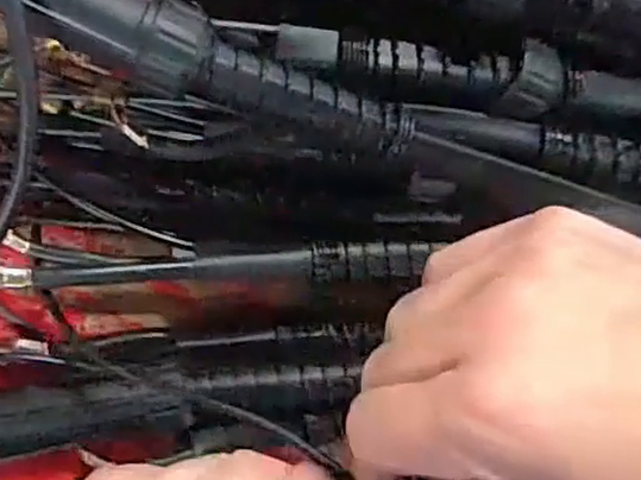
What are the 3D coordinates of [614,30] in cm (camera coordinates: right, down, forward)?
(10.3, -7.6, 30.2)

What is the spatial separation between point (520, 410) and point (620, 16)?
0.166 meters

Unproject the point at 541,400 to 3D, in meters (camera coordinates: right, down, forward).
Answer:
(0.052, 0.038, 0.203)

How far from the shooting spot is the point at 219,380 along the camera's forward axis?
0.334m

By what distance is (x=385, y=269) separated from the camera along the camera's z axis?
1.043 ft

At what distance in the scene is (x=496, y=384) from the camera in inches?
8.08

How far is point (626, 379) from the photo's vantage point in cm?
20.5

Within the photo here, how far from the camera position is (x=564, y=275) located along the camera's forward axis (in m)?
0.224

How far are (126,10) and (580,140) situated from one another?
0.554 feet

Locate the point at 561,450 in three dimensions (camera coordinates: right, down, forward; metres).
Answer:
(0.056, 0.050, 0.202)

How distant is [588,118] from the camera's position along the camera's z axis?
12.13 inches

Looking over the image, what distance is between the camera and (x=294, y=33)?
28.3 centimetres

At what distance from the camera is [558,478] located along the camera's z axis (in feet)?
0.672

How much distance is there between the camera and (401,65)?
0.287 metres
